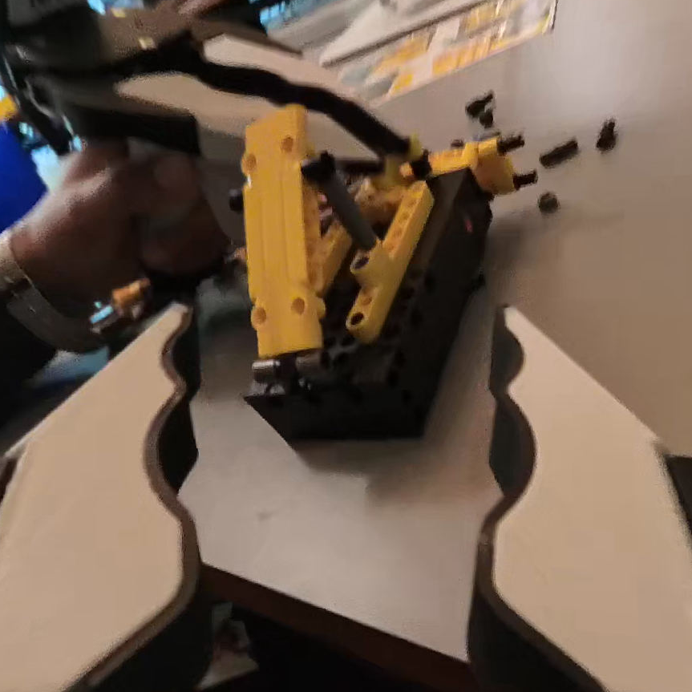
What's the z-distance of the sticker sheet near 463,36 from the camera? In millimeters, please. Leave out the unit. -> 486
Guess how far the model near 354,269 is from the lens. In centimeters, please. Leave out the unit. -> 20.2
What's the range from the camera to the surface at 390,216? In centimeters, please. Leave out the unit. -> 23.3
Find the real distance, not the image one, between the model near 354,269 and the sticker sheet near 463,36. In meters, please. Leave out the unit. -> 0.360
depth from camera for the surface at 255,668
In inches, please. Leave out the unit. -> 6.8
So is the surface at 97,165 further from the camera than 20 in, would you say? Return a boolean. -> false
